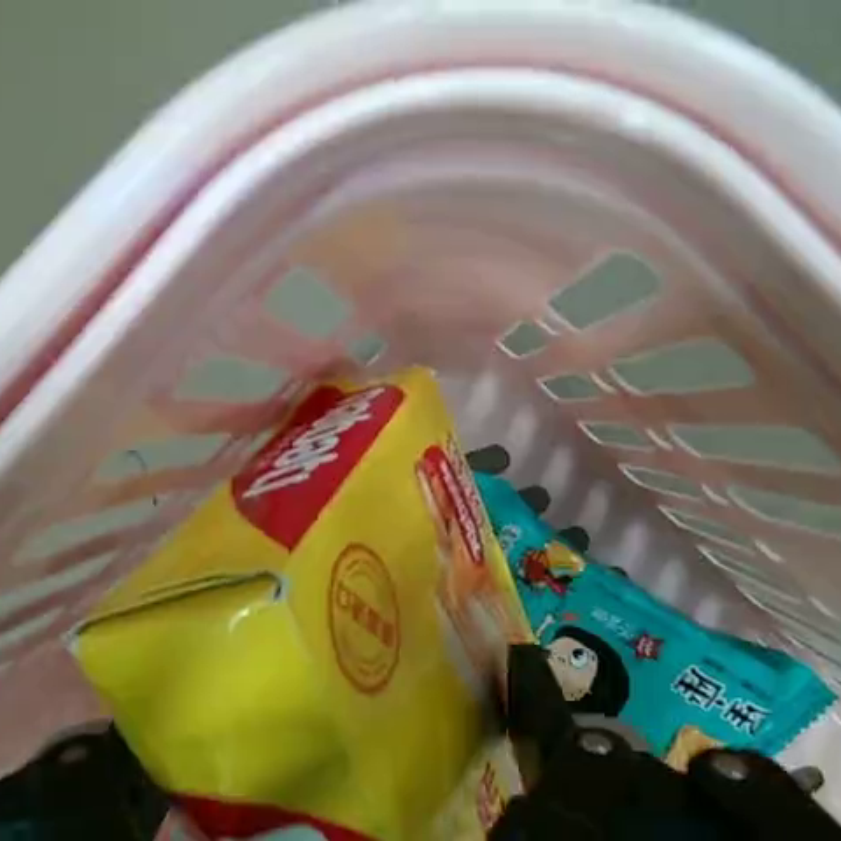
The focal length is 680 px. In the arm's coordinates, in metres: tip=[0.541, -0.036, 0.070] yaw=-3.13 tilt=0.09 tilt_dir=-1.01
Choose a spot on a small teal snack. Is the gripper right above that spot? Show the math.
Small teal snack: at (633, 661)
Going straight down, the gripper lands at: (359, 661)
Offset right in the picture ≈ 0.070 m
Offset up in the picture ≈ -0.011 m
Picture right, in the arm's axes = (cos(yaw), sin(yaw)) = (cos(-3.13), sin(-3.13)) = (-1.000, -0.012)
Picture up, in the arm's axes = (-sin(yaw), cos(yaw)) = (0.012, -1.000)
Move = offset right × picture right + offset up × picture up = 0.070 × (-1.000, -0.012) + (-0.011) × (0.012, -1.000) = (-0.070, 0.010) m
Goal = tip + move = (0.541, -0.036) + (-0.070, 0.010) = (0.471, -0.026) m
Length of the move = √((-0.070)² + 0.010²) = 0.071 m
Lined up (within 0.02 m)? 0.071 ≥ 0.02, so no
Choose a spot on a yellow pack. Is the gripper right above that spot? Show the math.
Yellow pack: at (295, 661)
Going straight down, the gripper lands at: (359, 661)
Offset right in the picture ≈ -0.001 m
Offset up in the picture ≈ 0.026 m
Picture right, in the arm's axes = (cos(yaw), sin(yaw)) = (cos(-3.13), sin(-3.13)) = (-1.000, -0.012)
Picture up, in the arm's axes = (-sin(yaw), cos(yaw)) = (0.012, -1.000)
Move = offset right × picture right + offset up × picture up = -0.001 × (-1.000, -0.012) + 0.026 × (0.012, -1.000) = (0.001, -0.026) m
Goal = tip + move = (0.541, -0.036) + (0.001, -0.026) = (0.542, -0.062) m
Length of the move = √(0.001² + (-0.026)²) = 0.026 m
Lined up (within 0.02 m)? 0.026 ≥ 0.02, so no
